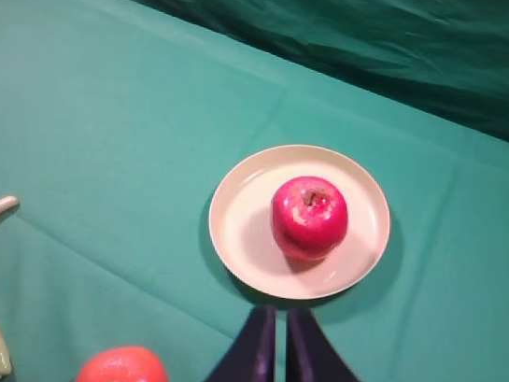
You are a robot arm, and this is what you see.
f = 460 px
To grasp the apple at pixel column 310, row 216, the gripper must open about 7.1 cm.
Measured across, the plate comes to 18.4 cm.
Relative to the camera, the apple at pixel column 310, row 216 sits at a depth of 41.2 cm.
